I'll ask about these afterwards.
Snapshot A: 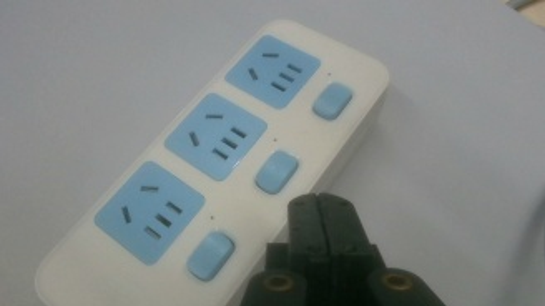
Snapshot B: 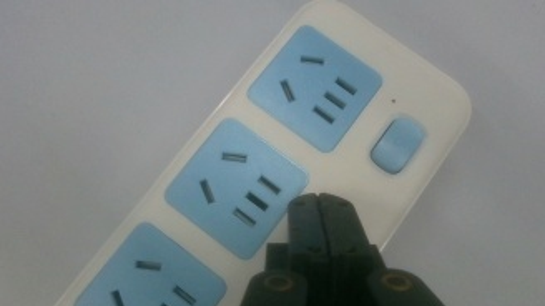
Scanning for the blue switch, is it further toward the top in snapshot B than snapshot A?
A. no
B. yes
B.
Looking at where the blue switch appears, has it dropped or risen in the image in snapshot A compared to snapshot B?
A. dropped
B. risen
A.
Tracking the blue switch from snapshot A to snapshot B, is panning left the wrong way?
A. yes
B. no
A.
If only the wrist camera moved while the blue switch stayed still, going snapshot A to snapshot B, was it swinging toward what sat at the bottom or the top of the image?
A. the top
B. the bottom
B.
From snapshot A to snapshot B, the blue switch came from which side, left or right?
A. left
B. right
A.
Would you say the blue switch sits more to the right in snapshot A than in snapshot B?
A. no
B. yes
A.
